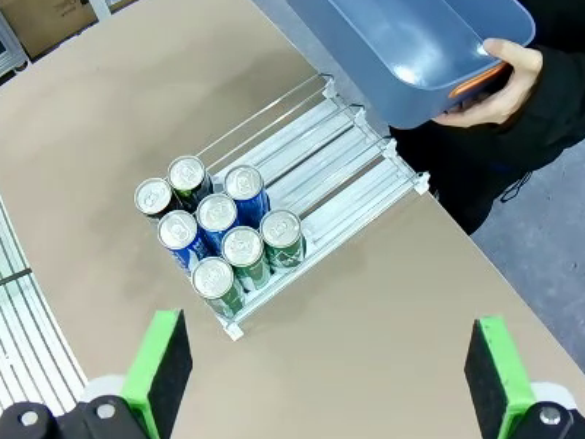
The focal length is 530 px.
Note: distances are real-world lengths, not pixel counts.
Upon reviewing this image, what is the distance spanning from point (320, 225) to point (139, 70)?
0.45 m

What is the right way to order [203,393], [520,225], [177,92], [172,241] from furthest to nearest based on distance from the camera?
[520,225] > [177,92] > [203,393] > [172,241]

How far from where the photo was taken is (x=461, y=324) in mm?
728

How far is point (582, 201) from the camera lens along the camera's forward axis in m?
1.74

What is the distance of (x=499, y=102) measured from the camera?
0.53m

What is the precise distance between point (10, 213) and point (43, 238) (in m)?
0.09

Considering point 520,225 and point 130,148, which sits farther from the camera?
point 520,225

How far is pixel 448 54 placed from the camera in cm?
60.8

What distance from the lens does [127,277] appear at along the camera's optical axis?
0.78m

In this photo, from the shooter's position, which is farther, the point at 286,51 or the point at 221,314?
the point at 286,51

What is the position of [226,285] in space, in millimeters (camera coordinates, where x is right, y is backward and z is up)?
(-79, -624, -79)

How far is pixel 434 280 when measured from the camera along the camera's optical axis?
75.4 cm

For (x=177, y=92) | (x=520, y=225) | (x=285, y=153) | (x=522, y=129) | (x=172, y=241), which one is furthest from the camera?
(x=520, y=225)

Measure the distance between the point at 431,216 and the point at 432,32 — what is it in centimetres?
28.9

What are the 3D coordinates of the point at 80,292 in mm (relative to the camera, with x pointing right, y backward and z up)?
(-331, -773, -117)

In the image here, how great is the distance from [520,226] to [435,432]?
1237 millimetres

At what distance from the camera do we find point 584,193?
5.730 feet

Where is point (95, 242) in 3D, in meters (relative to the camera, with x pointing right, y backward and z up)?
(-0.315, -0.802, -0.040)

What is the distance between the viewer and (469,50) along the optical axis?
1.968ft

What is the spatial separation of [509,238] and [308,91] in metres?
1.14

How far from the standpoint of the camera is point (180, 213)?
0.66 m

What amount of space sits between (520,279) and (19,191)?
1.51 meters

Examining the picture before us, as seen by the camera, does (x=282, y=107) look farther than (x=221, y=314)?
Yes
